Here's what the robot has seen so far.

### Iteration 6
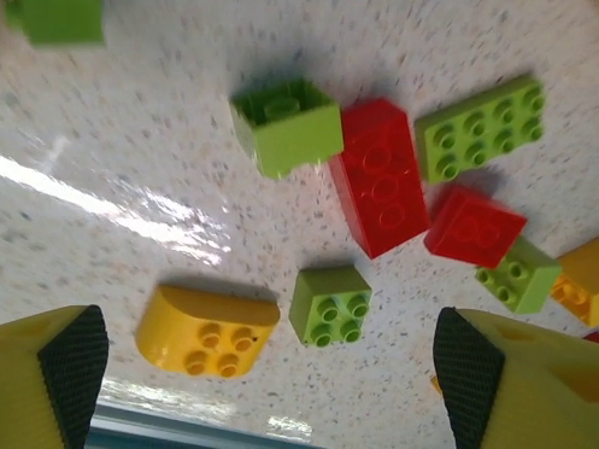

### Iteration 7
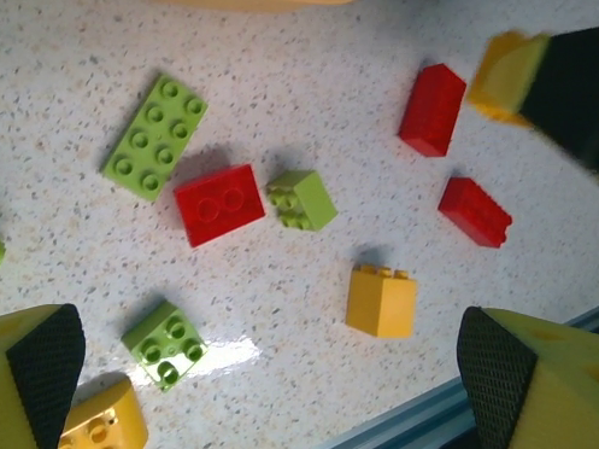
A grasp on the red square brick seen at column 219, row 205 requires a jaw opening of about 3.3cm.
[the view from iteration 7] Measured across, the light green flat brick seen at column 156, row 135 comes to 3.1cm.
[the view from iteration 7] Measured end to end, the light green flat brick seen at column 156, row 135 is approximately 6.4cm.
